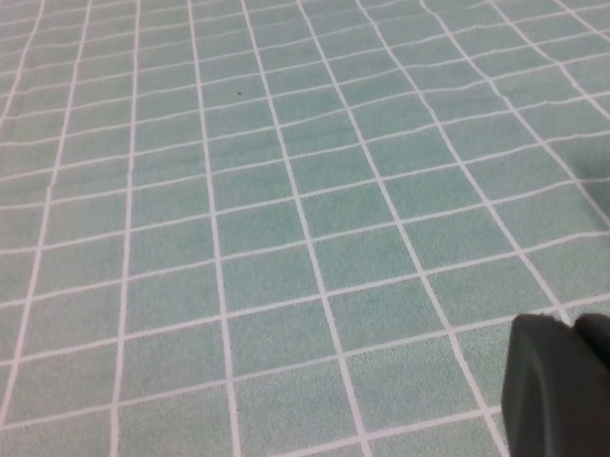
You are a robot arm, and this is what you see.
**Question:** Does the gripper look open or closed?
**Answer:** It looks closed.

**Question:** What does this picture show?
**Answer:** A pale green cloth with a grid of white lines covers the view, with dark gripper fingers at the lower right and a shadow at the right edge.

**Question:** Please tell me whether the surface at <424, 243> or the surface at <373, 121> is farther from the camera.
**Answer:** The surface at <373, 121>.

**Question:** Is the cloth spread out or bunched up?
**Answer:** The cloth is spread out, with some slight ripples.

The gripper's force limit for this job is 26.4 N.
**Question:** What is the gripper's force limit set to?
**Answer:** 26.4 N

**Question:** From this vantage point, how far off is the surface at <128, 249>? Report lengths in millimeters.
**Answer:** Roughly 356mm.

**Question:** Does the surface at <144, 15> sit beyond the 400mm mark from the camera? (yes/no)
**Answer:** Yes.

